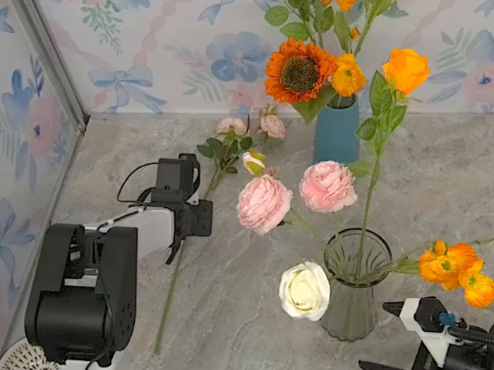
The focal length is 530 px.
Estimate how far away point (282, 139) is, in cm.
116.2
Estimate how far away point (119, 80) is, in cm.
119.1
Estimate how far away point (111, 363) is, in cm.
54.7
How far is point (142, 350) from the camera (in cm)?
88.9
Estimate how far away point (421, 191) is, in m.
1.109
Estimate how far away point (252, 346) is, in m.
0.894
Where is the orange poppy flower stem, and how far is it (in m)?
(350, 75), 0.736 m
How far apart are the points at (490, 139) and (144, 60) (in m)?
0.794
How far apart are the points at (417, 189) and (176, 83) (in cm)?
58.8
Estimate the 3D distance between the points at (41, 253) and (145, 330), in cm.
42.2
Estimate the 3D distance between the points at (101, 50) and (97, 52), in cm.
1.1
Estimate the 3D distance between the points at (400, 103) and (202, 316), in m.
0.507
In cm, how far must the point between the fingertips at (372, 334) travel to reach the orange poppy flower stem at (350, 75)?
36.4
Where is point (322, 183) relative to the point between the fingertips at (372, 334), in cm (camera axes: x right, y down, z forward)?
-7.3, -21.3, -4.8
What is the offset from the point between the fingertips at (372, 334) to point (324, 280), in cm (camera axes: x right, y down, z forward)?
-7.7, -12.3, -22.9
